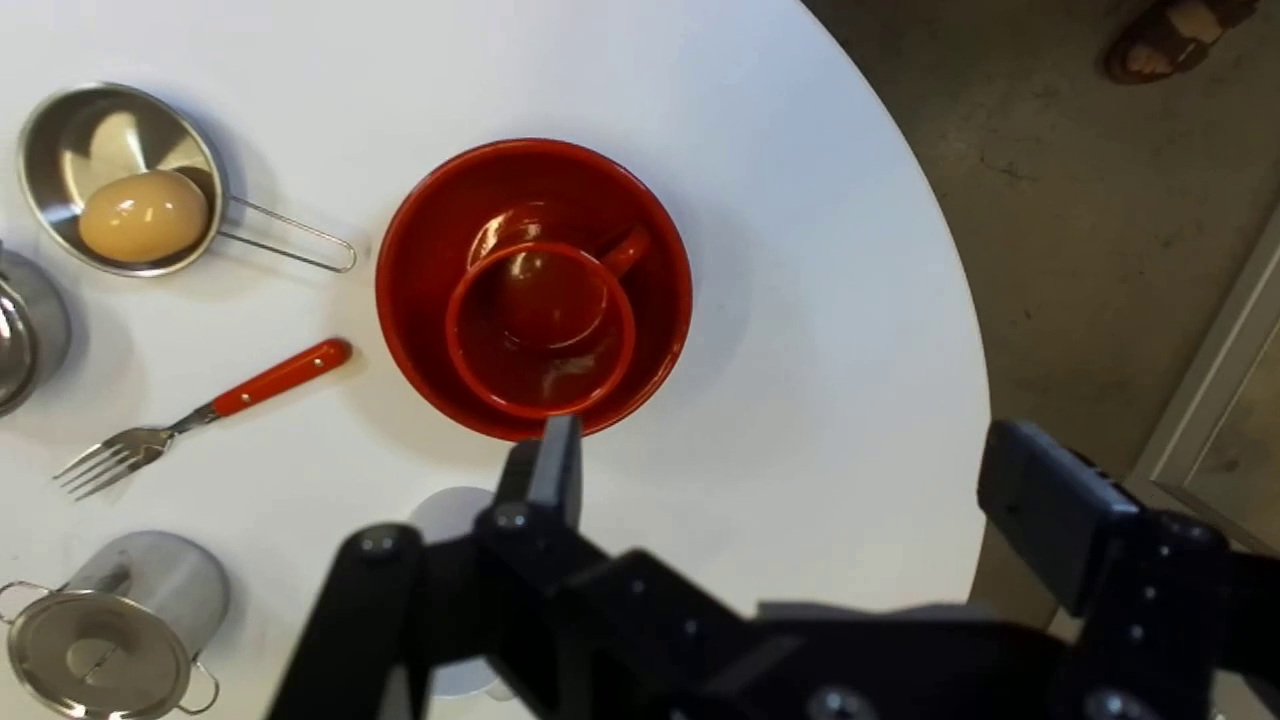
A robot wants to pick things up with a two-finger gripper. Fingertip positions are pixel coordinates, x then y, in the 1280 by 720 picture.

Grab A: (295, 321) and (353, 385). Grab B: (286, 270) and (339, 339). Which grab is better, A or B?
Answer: A

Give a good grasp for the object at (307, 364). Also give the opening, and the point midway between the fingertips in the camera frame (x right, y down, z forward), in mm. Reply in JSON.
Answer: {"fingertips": [[256, 352], [295, 404]], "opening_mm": 38, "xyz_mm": [-218, 9, 439]}

